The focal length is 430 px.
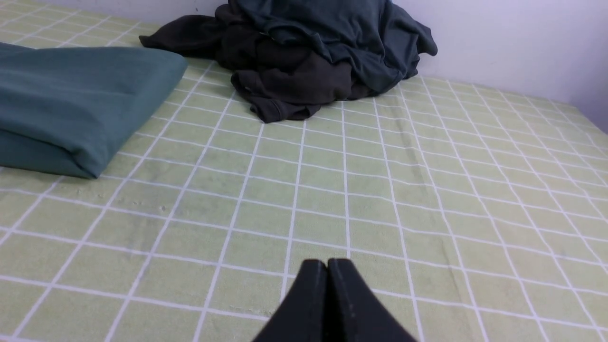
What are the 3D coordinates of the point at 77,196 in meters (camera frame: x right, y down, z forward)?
(-0.185, 0.014, 0.340)

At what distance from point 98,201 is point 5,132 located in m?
0.090

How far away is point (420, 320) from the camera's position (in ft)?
0.991

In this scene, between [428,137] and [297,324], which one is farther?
[428,137]

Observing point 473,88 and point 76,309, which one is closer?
point 76,309

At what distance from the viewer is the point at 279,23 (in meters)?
0.542

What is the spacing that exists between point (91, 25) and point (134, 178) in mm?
415

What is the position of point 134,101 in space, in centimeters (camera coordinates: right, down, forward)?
(-17.0, -7.4, 41.2)

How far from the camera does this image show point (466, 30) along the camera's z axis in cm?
69.6

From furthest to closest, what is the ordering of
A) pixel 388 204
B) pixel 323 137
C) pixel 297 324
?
pixel 323 137
pixel 388 204
pixel 297 324

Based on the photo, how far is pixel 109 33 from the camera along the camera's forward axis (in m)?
0.643

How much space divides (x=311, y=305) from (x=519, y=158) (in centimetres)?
52.9

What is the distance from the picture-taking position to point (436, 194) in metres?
0.440

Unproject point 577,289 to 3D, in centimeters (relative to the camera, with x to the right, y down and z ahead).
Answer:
(22.0, 9.2, 36.0)

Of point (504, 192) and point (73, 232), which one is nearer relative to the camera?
point (73, 232)

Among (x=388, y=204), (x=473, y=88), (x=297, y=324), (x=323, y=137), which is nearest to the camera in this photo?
(x=297, y=324)

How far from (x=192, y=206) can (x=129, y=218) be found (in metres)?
0.049

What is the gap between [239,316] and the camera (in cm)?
27.9

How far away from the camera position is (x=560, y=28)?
68.7cm

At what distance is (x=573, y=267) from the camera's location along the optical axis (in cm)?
38.2

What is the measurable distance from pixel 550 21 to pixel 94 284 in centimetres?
72.6

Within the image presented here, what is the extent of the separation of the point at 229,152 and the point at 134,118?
3.67 inches

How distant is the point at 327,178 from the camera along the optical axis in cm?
42.8
